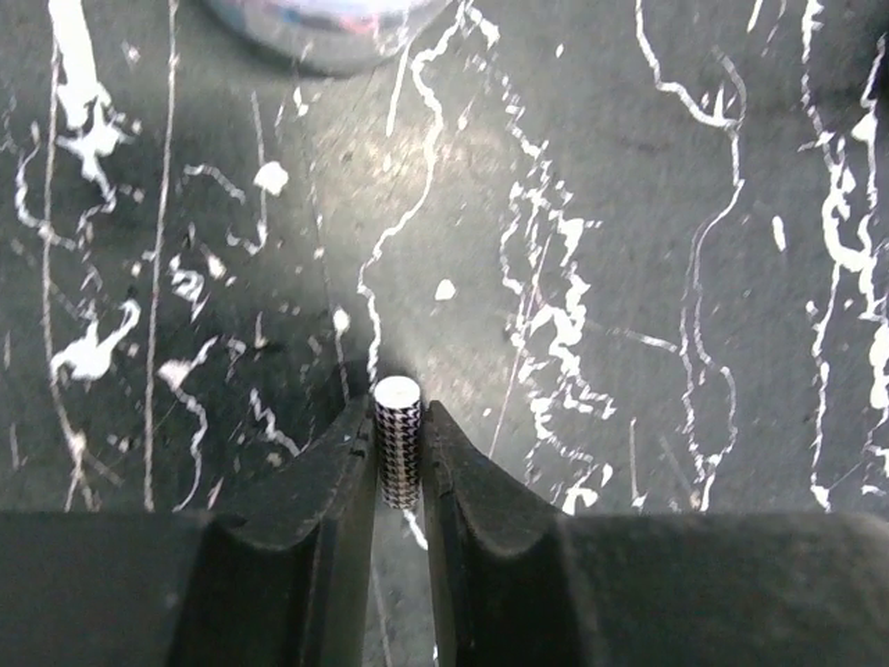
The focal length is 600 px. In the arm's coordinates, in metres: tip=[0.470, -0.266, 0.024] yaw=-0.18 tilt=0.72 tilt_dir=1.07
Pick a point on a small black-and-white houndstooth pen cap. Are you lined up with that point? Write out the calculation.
Small black-and-white houndstooth pen cap: pixel (397, 417)
Spot straight below the gripper: (396, 410)
Offset right in the picture ≈ -0.005 m
Offset up in the picture ≈ 0.005 m
Picture right, in the arm's axes = (cos(yaw), sin(yaw)) = (cos(-0.18), sin(-0.18)) = (0.984, -0.179)
Picture up, in the arm's axes = (-sin(yaw), cos(yaw)) = (0.179, 0.984)
Move = offset right × picture right + offset up × picture up = -0.005 × (0.984, -0.179) + 0.005 × (0.179, 0.984) = (-0.004, 0.006) m
New position = tip + move = (0.470, -0.266) + (-0.004, 0.006) = (0.466, -0.260) m
Length of the move = √((-0.004)² + 0.006²) = 0.007 m
Lined up (within 0.02 m)? 0.007 < 0.02, so yes
